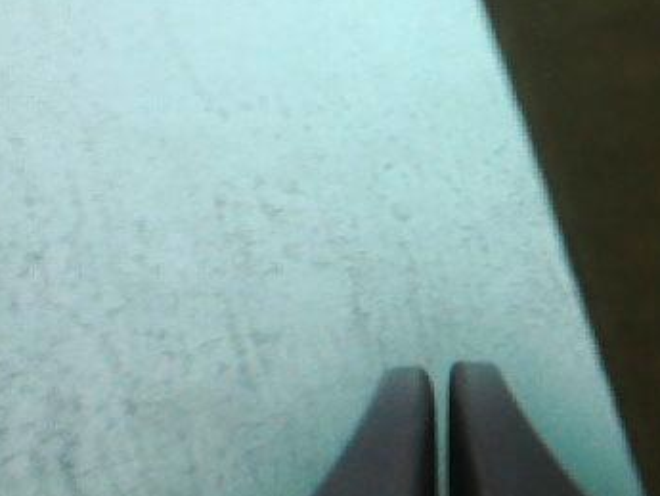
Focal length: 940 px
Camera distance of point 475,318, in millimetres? 401 mm
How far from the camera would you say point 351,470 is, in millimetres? 94 mm
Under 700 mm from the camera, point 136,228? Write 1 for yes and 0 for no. 1
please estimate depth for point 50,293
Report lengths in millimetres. 354 mm
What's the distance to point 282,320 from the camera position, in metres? 0.375 m
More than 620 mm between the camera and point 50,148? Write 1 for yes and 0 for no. 0
